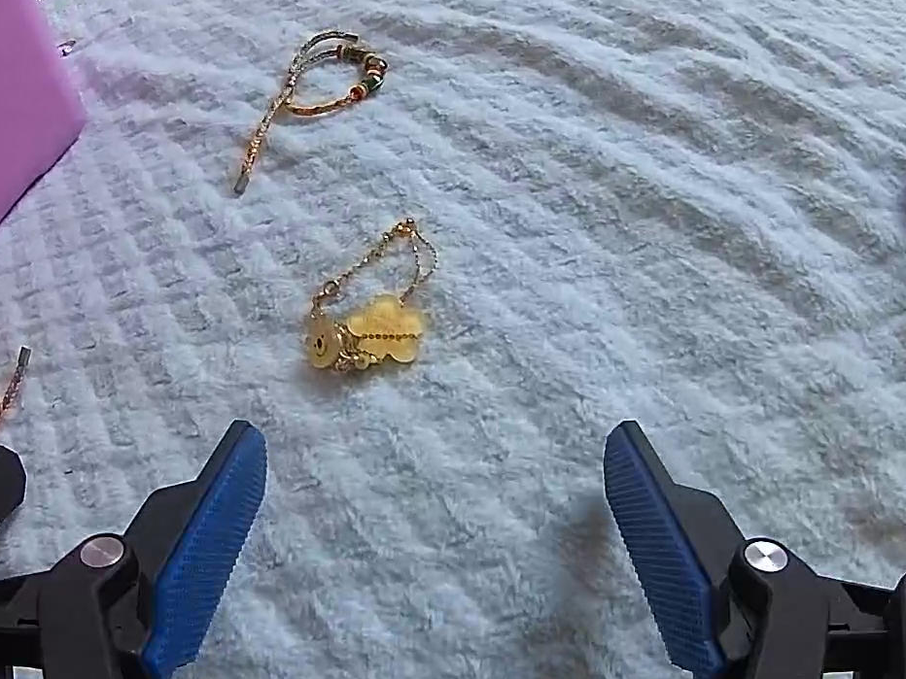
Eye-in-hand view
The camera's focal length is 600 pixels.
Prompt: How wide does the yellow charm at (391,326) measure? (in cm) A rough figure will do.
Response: ~2cm

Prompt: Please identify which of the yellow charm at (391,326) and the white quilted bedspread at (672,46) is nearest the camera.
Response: the yellow charm

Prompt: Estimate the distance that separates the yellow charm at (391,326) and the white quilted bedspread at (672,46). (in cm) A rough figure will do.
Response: ~17cm

